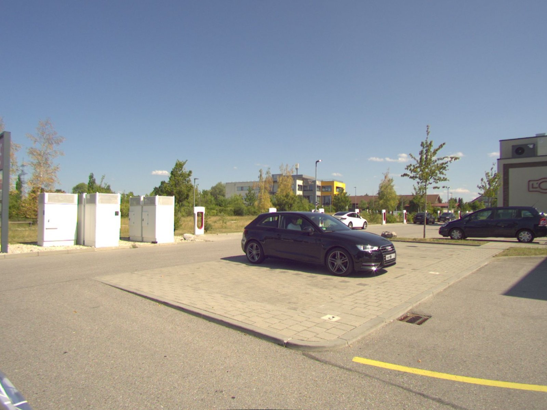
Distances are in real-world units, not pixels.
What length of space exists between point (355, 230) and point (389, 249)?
136 cm

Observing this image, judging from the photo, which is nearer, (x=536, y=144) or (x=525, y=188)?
(x=525, y=188)

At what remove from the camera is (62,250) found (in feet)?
43.6

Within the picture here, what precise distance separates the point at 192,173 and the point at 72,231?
1628 cm

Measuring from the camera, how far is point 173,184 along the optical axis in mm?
29276

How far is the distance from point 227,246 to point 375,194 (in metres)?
58.5

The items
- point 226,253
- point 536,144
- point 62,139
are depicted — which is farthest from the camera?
point 536,144

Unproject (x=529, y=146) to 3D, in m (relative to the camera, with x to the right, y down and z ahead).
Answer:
(26.99, -5.99, 36.92)

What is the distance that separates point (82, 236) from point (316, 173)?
68.7 feet

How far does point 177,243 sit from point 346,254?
11.4 meters

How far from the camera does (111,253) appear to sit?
514 inches

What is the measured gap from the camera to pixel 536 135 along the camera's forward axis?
38997 millimetres

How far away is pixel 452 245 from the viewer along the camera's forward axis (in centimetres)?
1483

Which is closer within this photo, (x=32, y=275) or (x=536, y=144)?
(x=32, y=275)

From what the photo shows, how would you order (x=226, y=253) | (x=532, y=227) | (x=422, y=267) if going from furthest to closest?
(x=532, y=227)
(x=226, y=253)
(x=422, y=267)

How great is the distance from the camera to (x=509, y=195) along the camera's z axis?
119 feet

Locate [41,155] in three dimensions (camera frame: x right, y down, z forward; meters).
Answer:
(-20.39, -4.26, 29.37)

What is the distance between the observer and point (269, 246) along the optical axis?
8970 mm

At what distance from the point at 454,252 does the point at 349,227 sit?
545cm

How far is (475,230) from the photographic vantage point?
54.3ft

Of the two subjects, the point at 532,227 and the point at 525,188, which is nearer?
the point at 532,227

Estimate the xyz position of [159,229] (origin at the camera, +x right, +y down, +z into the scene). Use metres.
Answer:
(-5.50, 1.16, 16.30)

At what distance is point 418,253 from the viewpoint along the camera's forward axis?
474 inches
